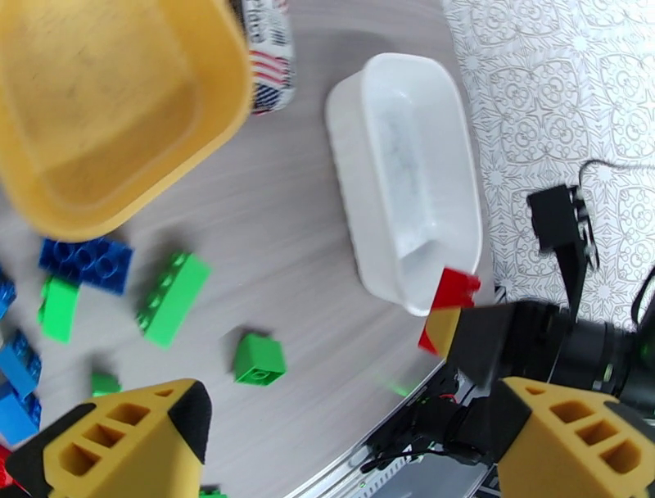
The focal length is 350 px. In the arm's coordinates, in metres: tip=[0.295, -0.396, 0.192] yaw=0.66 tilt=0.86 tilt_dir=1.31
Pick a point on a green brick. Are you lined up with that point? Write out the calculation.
Green brick: at (169, 303)
Spot straight below the gripper: (180, 320)
Gap right in the image ~ -0.009 m
Gap up in the image ~ 0.012 m
Image right, in the arm's axes = (cos(yaw), sin(yaw)) = (cos(0.66), sin(0.66)) = (0.790, 0.613)
Image up, in the arm's axes = (-sin(yaw), cos(yaw)) = (-0.613, 0.790)
Move = gap right * image right + gap up * image up = -0.009 * (0.790, 0.613) + 0.012 * (-0.613, 0.790) = (-0.014, 0.004) m
New position = tip + move = (0.295, -0.396) + (-0.014, 0.004) = (0.281, -0.392) m
Length of the move = sqrt((-0.014)**2 + 0.004**2) = 0.015 m
Lined up (within 0.02 m)? 0.015 < 0.02, so yes
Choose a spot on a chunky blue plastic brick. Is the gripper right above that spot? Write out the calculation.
Chunky blue plastic brick: at (98, 261)
Spot straight below the gripper: (180, 320)
Gap right in the image ~ -0.053 m
Gap up in the image ~ 0.037 m
Image right, in the arm's axes = (cos(yaw), sin(yaw)) = (cos(0.66), sin(0.66)) = (0.790, 0.613)
Image up, in the arm's axes = (-sin(yaw), cos(yaw)) = (-0.613, 0.790)
Move = gap right * image right + gap up * image up = -0.053 * (0.790, 0.613) + 0.037 * (-0.613, 0.790) = (-0.065, -0.003) m
New position = tip + move = (0.295, -0.396) + (-0.065, -0.003) = (0.230, -0.399) m
Length of the move = sqrt((-0.065)**2 + (-0.003)**2) = 0.065 m
Lined up (within 0.02 m)? 0.065 >= 0.02, so no
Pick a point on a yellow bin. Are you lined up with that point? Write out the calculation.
Yellow bin: at (121, 92)
Spot straight below the gripper: (180, 320)
Gap right in the image ~ -0.048 m
Gap up in the image ~ 0.151 m
Image right, in the arm's axes = (cos(yaw), sin(yaw)) = (cos(0.66), sin(0.66)) = (0.790, 0.613)
Image up, in the arm's axes = (-sin(yaw), cos(yaw)) = (-0.613, 0.790)
Move = gap right * image right + gap up * image up = -0.048 * (0.790, 0.613) + 0.151 * (-0.613, 0.790) = (-0.130, 0.090) m
New position = tip + move = (0.295, -0.396) + (-0.130, 0.090) = (0.165, -0.306) m
Length of the move = sqrt((-0.130)**2 + 0.090**2) = 0.158 m
Lined up (within 0.02 m)? 0.158 >= 0.02, so no
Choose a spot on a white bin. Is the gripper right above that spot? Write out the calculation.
White bin: at (396, 119)
Spot straight below the gripper: (180, 320)
Gap right in the image ~ 0.242 m
Gap up in the image ~ 0.192 m
Image right, in the arm's axes = (cos(yaw), sin(yaw)) = (cos(0.66), sin(0.66)) = (0.790, 0.613)
Image up, in the arm's axes = (-sin(yaw), cos(yaw)) = (-0.613, 0.790)
Move = gap right * image right + gap up * image up = 0.242 * (0.790, 0.613) + 0.192 * (-0.613, 0.790) = (0.073, 0.300) m
New position = tip + move = (0.295, -0.396) + (0.073, 0.300) = (0.368, -0.096) m
Length of the move = sqrt(0.073**2 + 0.300**2) = 0.309 m
Lined up (within 0.02 m)? 0.309 >= 0.02, so no
